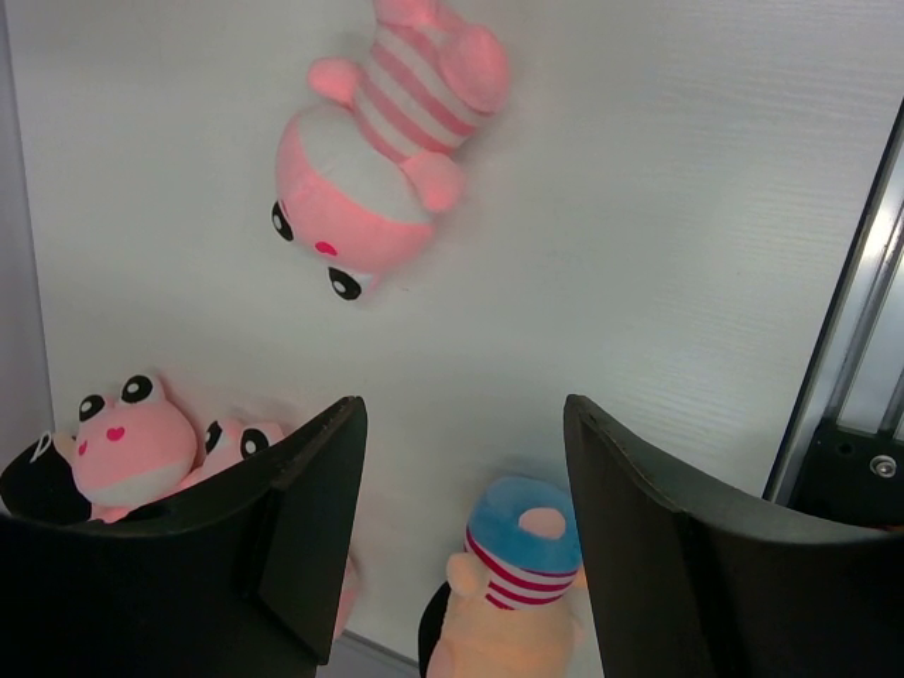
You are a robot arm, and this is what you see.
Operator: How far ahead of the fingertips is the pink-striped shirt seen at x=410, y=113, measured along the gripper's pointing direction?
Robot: 0.218 metres.
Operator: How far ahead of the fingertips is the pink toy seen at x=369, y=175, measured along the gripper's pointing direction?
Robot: 0.202 metres.
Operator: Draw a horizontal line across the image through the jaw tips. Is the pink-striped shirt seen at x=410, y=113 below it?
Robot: No.
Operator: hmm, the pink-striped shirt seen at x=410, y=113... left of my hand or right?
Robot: Left.
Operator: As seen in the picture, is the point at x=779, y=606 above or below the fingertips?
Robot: Below.
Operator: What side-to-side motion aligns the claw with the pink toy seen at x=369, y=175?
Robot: Left: 0.056 metres.
